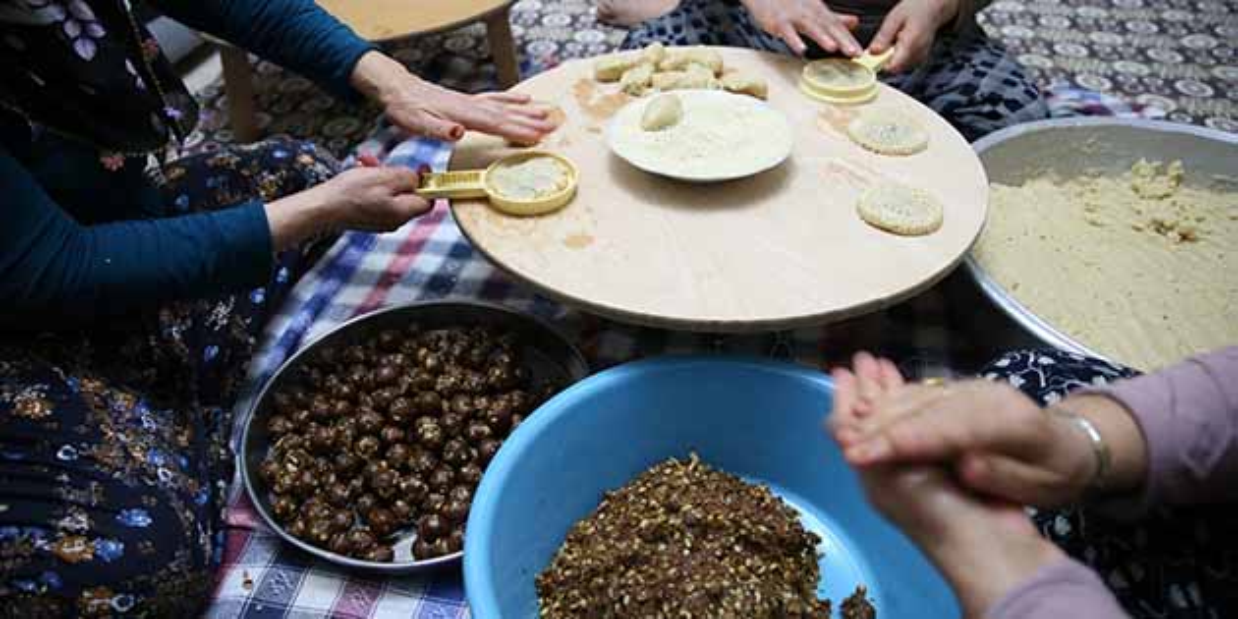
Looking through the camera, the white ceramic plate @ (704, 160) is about 120.1 centimetres away.
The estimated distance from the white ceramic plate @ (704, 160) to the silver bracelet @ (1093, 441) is 54.0 centimetres.
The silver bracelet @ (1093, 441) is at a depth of 81.2 centimetres.
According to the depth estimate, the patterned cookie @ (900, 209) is 116.4 centimetres from the camera.
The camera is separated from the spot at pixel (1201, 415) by 81.3 centimetres.
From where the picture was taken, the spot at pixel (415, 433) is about 121.7 centimetres away.
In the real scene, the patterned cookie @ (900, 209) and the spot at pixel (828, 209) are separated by 7.8 centimetres, point to point.
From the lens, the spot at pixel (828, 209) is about 118.8 centimetres away.
